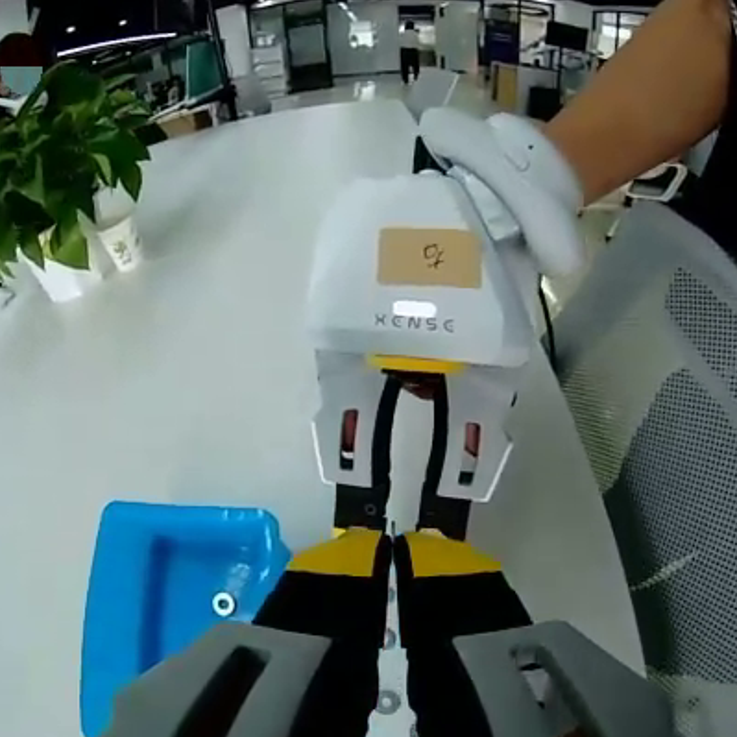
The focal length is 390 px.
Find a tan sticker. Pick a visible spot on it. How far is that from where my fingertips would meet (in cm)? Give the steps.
Where the fingertips would meet: pixel (401, 538), depth: about 11.6 cm
Tan sticker: pixel (416, 257), depth: about 9.3 cm
Forward = object depth - fingertip depth = 9.3 - 11.6 = -2.3 cm
Right of the fingertips: about 0.3 cm
Down from the fingertips: about -8.2 cm
Straight-line distance = sqrt(forward^2 + right^2 + down^2) = sqrt((-2.3)^2 + 0.3^2 + (-8.2)^2) = 8.5 cm
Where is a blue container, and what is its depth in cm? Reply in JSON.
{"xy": [163, 562], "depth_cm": 20.7}
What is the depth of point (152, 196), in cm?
71.8
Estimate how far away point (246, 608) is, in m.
0.190
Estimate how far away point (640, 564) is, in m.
0.209
